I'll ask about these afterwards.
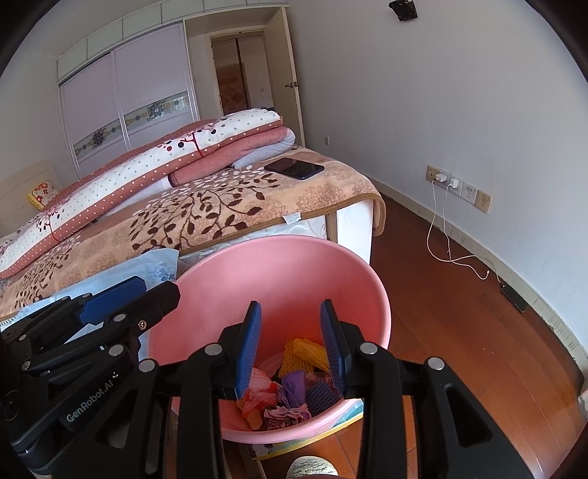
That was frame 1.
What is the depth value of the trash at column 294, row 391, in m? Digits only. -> 0.254
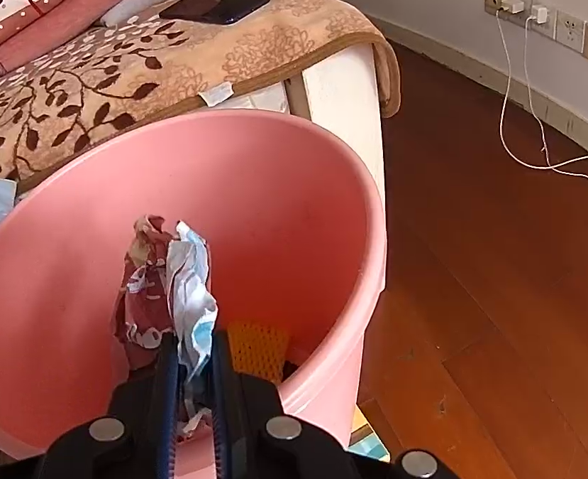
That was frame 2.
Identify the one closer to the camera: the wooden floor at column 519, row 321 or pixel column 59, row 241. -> pixel column 59, row 241
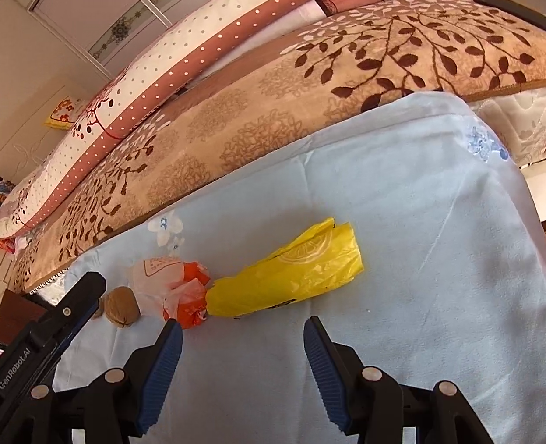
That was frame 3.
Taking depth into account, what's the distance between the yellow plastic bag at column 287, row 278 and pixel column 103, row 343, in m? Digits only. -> 0.223
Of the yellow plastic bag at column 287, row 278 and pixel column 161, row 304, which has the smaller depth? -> yellow plastic bag at column 287, row 278
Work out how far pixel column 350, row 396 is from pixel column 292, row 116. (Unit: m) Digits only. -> 0.261
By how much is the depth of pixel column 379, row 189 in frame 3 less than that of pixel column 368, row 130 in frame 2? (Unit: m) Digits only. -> 0.376
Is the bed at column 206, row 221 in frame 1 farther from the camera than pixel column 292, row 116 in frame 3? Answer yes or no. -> yes
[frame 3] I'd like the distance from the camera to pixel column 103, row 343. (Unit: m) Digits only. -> 0.222
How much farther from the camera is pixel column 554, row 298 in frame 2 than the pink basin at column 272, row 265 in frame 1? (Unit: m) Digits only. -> 0.409
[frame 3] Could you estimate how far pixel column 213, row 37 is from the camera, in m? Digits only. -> 0.374
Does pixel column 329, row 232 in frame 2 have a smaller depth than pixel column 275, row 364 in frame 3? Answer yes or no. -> no
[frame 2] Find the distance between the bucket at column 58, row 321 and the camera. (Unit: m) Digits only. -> 0.250
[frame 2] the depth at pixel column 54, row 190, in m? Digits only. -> 0.248
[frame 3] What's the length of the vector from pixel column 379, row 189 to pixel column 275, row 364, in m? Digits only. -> 0.126
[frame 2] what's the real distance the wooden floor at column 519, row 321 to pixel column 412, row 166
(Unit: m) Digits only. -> 0.457
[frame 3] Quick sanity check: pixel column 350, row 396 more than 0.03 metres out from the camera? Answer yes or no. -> yes
